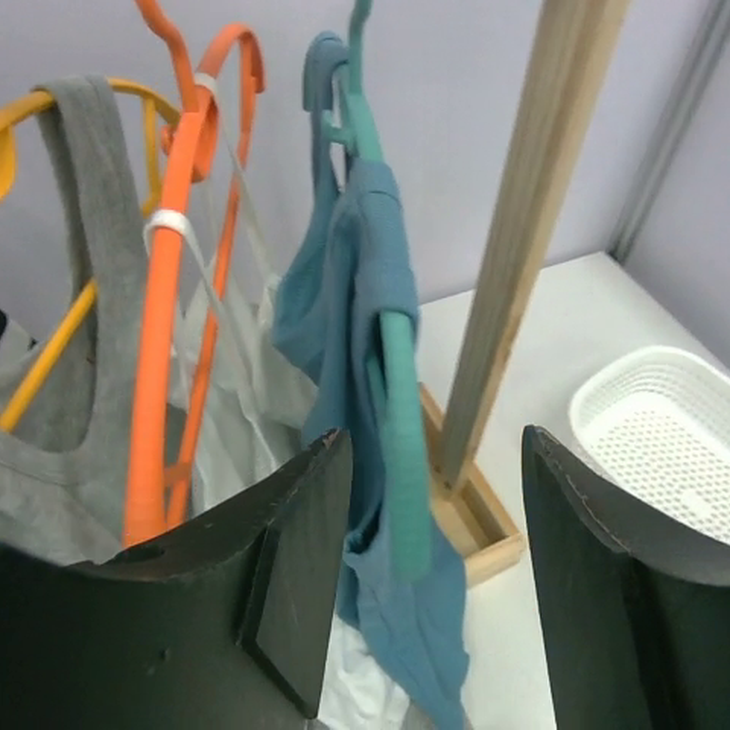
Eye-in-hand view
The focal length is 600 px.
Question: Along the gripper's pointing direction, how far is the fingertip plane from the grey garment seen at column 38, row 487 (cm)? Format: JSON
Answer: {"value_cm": 3.1}

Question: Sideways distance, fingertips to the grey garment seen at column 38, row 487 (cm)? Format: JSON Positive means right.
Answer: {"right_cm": -15.8}

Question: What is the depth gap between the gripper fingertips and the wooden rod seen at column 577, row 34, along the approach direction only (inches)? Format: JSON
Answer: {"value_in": 9.9}

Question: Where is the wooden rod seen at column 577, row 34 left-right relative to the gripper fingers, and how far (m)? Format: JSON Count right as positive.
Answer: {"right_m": 0.073}

